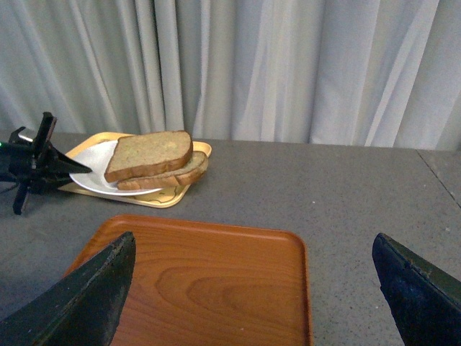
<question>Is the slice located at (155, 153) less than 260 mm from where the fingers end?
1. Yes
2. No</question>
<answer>2</answer>
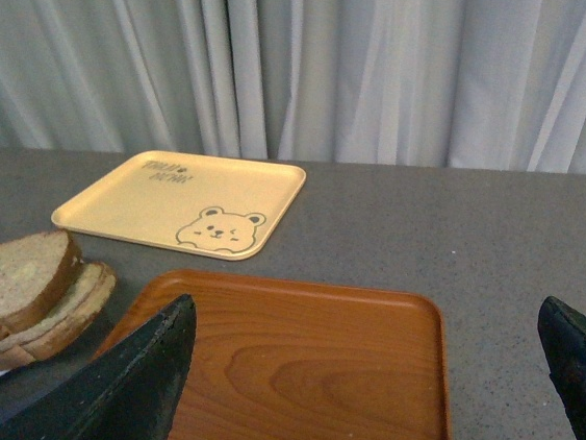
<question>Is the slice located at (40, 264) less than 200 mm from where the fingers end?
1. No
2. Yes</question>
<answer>1</answer>
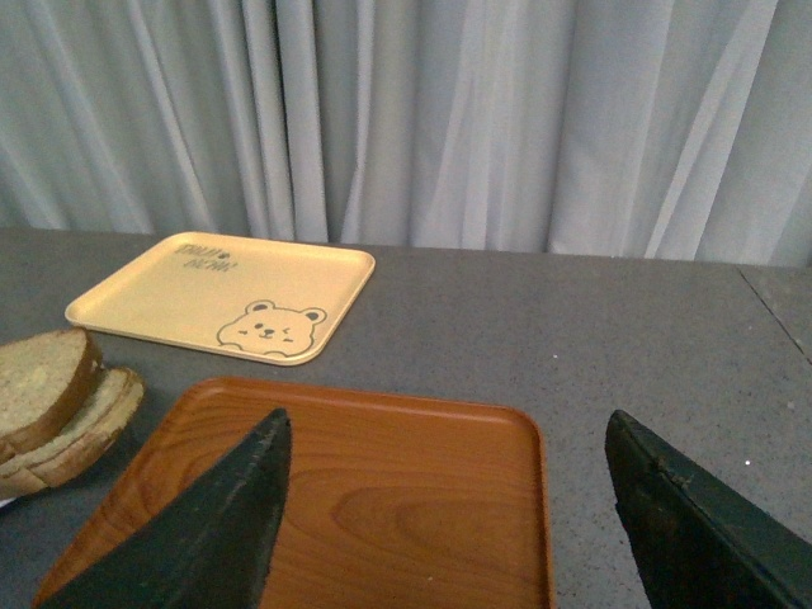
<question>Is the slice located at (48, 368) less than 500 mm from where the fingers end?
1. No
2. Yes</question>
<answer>2</answer>
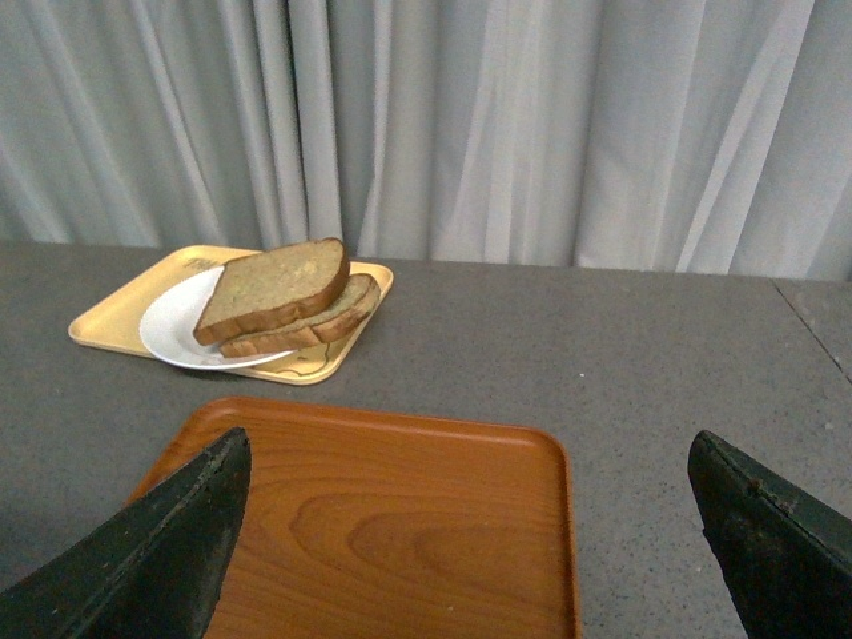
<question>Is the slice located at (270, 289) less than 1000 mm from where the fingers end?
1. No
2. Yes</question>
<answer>2</answer>
